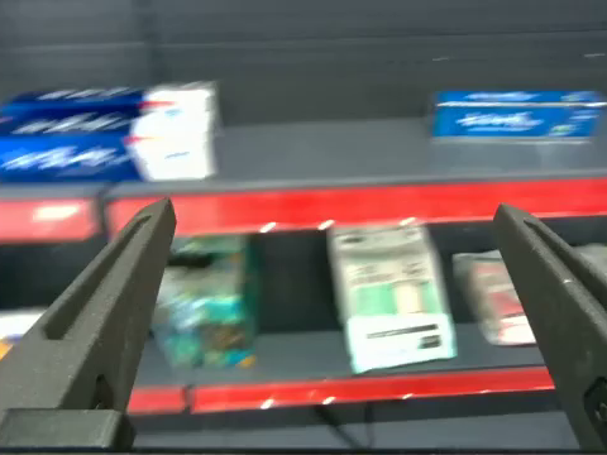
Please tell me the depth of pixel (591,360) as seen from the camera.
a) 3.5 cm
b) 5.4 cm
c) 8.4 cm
c)
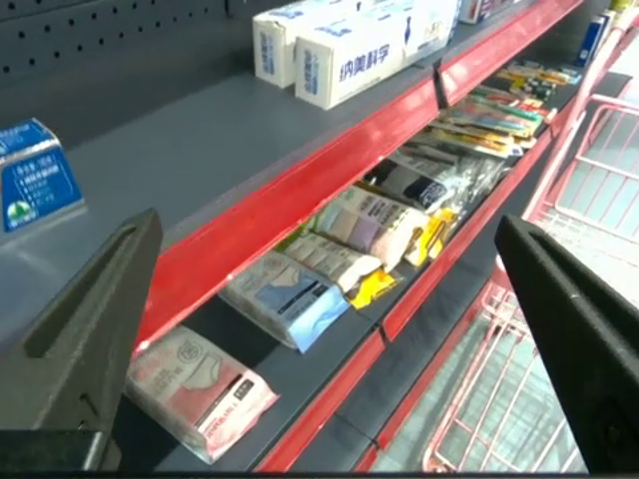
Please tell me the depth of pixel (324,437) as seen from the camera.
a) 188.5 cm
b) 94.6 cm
b)
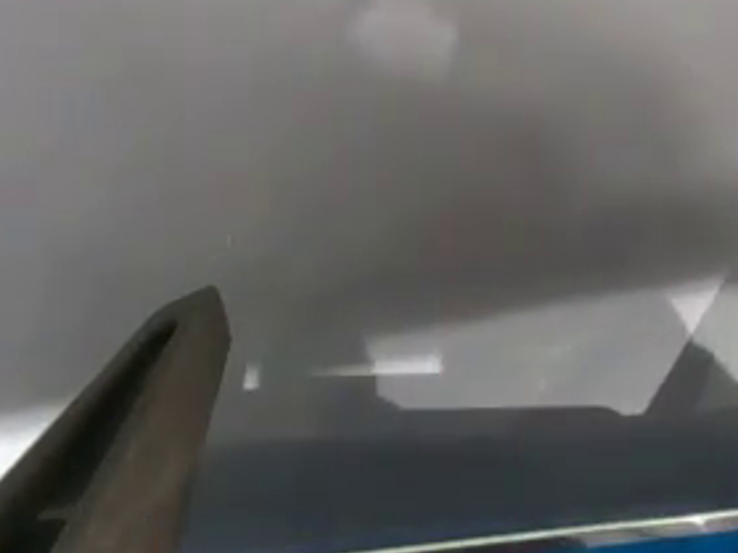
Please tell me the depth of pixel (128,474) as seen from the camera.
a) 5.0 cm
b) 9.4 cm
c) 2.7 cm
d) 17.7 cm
b)
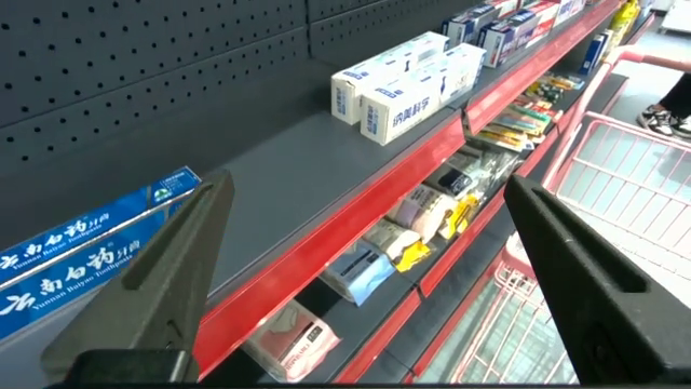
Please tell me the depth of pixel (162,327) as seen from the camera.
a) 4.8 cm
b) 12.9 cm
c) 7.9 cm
c)
